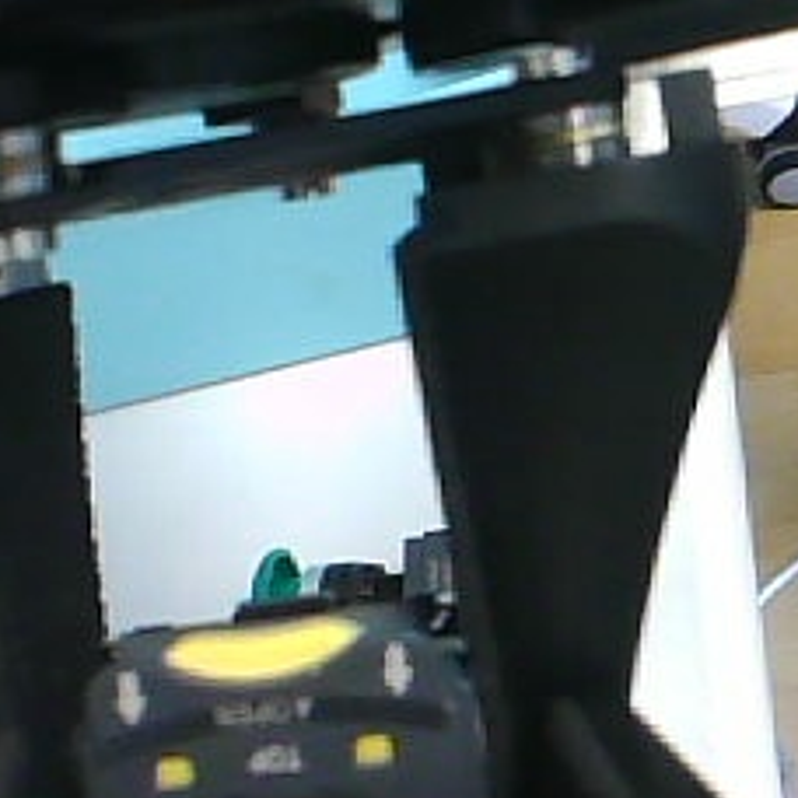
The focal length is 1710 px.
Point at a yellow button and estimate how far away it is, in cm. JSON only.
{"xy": [264, 652], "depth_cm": 11.4}
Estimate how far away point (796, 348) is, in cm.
124.1
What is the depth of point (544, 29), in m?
0.11
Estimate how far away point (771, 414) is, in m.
1.22
